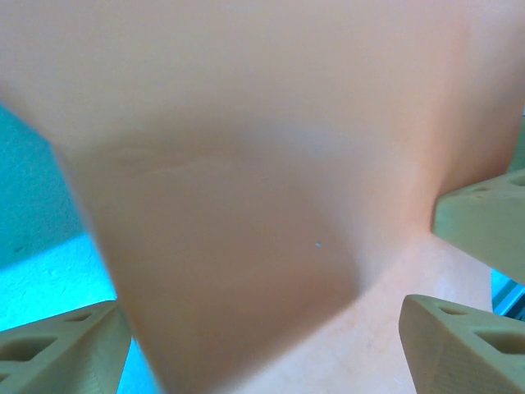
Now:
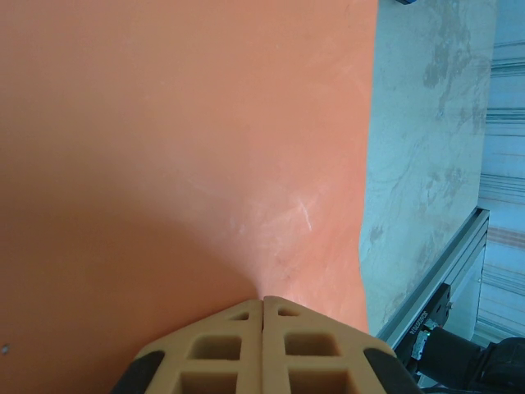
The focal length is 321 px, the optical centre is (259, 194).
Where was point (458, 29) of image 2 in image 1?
out of view
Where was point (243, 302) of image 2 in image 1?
moved
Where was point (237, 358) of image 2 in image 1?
on the gripper
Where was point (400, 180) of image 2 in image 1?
hidden
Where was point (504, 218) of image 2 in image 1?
out of view
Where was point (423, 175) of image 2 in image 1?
hidden
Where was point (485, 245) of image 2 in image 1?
out of view
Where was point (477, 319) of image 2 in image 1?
out of view
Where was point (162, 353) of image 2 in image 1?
on the gripper
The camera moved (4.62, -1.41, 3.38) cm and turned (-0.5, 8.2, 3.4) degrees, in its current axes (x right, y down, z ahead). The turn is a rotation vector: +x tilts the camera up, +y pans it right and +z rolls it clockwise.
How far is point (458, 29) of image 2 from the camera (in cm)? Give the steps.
In image 1: out of view, so can't triangulate
Depth by eye ≈ 33.4 cm
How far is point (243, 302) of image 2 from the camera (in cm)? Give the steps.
In image 1: it moved, so can't triangulate
Depth by eye ≈ 8.7 cm
